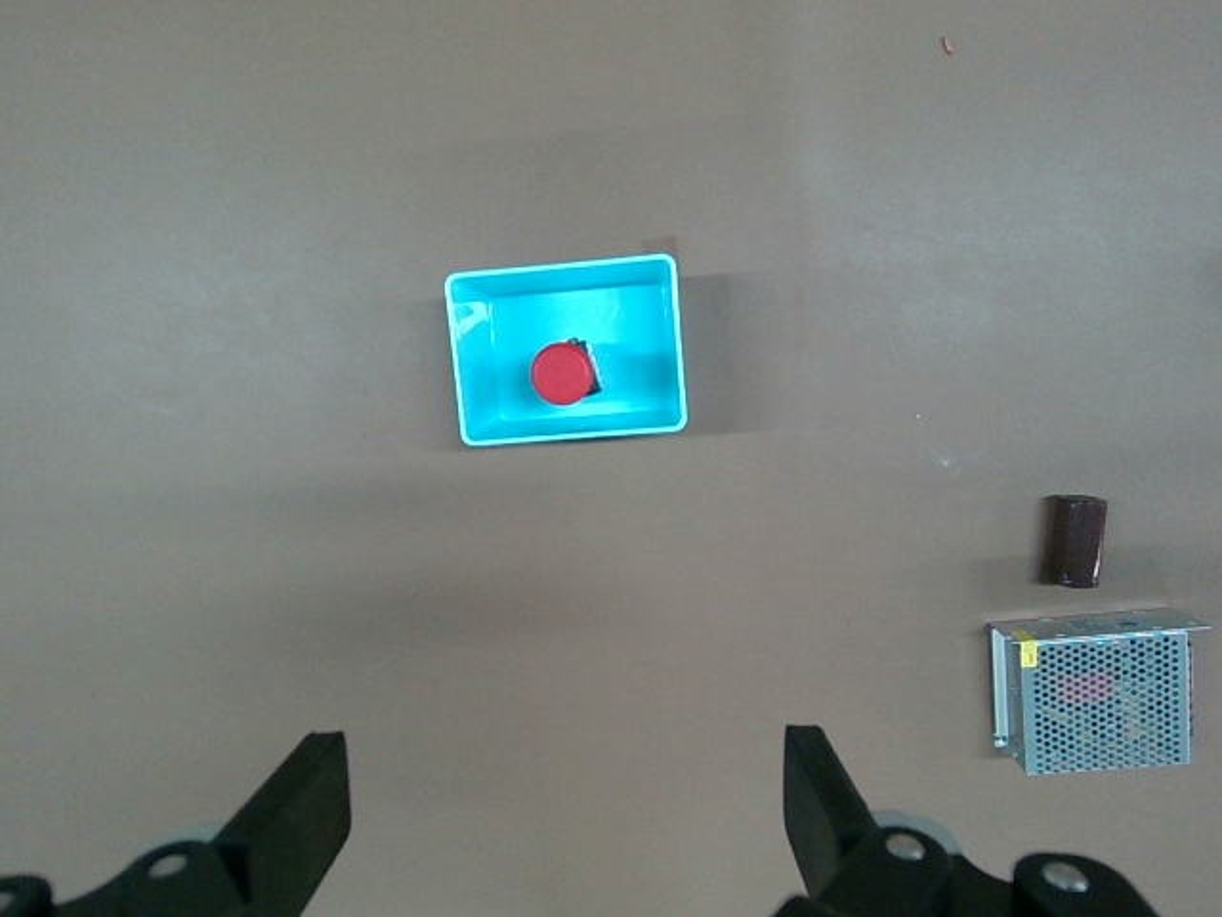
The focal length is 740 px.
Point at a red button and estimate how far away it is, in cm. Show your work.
Location: (562, 371)
Opposite edges: (531, 373), (594, 373)
Size in pixels = 594 - 531 = 63 px
Actual size ≈ 3.9 cm
Depth = focal length * actual size / size in pixels = 740 * 3.9 / 63 = 45.8 cm
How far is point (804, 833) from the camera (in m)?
0.133
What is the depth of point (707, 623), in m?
0.548
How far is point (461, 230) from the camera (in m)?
0.520
